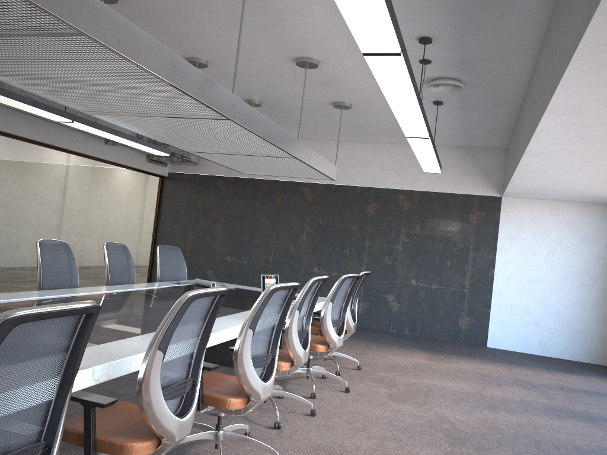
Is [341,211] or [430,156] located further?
[341,211]

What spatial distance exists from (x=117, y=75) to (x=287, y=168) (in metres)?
3.53

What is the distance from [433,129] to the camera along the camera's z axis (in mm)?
8074

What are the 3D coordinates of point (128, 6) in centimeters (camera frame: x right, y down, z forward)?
(-157, -199, 474)

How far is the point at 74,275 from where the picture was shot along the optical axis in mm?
5247

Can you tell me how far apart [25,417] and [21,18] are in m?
1.84

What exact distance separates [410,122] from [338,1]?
2.07 m

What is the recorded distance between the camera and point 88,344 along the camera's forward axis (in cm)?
279

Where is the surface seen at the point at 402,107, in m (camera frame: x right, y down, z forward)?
(0.71, -0.86, 3.77)

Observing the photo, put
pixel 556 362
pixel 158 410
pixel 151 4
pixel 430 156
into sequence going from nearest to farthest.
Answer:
pixel 158 410 < pixel 151 4 < pixel 430 156 < pixel 556 362

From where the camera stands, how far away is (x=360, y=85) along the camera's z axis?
20.6ft

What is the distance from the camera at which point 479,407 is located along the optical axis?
16.8 ft

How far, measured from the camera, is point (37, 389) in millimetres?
1687

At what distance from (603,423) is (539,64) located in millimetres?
3444

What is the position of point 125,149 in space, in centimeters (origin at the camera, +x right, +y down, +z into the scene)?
(-321, -141, 951)

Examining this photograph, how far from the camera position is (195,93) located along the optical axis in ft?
11.5

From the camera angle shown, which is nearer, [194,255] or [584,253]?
[584,253]

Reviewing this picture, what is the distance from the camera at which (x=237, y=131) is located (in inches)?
182

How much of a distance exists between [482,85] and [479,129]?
2.07m

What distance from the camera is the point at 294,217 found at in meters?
9.98

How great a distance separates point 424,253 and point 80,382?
7.58 metres

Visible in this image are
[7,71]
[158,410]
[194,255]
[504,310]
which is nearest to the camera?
[158,410]
